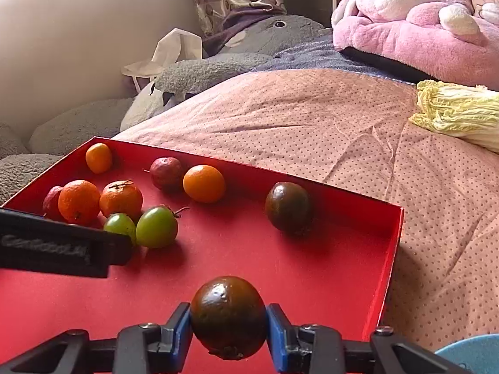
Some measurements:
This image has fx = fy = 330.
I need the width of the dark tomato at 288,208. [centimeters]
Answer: The dark tomato at 288,208: about 4.0 centimeters.
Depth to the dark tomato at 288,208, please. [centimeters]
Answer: The dark tomato at 288,208 sits about 23.9 centimeters away.
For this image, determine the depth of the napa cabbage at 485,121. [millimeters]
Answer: Approximately 282 millimeters.
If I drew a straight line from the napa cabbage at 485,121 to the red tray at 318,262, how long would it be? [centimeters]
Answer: It's about 28.5 centimeters.
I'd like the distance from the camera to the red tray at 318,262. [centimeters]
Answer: Approximately 23.2 centimeters.
